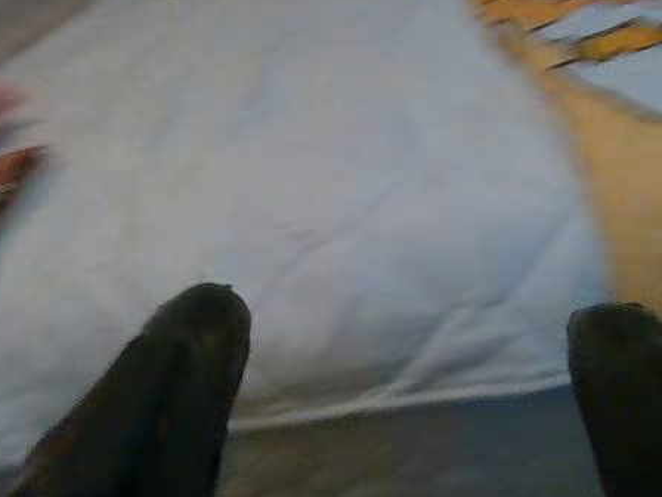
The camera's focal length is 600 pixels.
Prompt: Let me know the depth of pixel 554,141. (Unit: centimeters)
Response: Its depth is about 43.0 centimeters.

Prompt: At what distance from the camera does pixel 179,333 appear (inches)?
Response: Depth: 3.2 inches.

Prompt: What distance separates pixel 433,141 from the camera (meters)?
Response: I'd say 0.471 meters.

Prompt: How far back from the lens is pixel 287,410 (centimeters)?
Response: Looks like 39.0 centimeters.

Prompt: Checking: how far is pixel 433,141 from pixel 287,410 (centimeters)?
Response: Around 23.4 centimeters.

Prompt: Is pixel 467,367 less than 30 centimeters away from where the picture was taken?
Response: nope

